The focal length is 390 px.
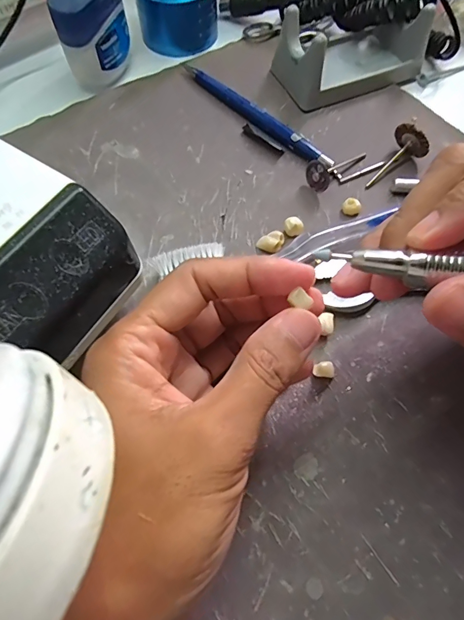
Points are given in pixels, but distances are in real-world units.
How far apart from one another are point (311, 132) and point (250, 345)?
191mm

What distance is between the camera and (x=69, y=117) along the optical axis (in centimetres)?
26.7

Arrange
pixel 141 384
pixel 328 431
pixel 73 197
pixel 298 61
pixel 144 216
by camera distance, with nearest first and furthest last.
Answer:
pixel 141 384
pixel 73 197
pixel 328 431
pixel 144 216
pixel 298 61

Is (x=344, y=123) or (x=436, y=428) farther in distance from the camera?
(x=344, y=123)

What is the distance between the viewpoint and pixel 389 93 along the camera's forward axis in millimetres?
277

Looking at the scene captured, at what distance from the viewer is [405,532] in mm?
162

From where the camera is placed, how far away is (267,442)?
17.7 cm

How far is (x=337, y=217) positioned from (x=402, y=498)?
0.150 metres

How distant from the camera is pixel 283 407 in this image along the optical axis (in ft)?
0.604

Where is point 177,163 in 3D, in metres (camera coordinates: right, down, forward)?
(-0.035, -0.093, 0.249)

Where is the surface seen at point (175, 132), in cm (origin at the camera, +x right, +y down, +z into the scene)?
(-3.8, -11.8, 26.1)

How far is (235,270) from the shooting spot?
0.465 feet

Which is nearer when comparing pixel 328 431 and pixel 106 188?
pixel 328 431

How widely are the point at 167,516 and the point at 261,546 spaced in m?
0.077

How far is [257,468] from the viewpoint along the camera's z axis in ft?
0.564

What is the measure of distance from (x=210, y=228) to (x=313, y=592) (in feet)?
0.588

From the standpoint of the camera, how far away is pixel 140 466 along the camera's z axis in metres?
0.109

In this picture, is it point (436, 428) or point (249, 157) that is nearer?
point (436, 428)

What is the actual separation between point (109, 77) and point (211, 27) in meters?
0.089

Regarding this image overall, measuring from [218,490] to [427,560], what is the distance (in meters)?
0.109

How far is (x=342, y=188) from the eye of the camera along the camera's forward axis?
0.242m

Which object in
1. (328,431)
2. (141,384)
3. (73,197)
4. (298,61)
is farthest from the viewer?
(298,61)

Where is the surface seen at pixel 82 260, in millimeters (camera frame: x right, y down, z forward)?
(-59, -19, 154)
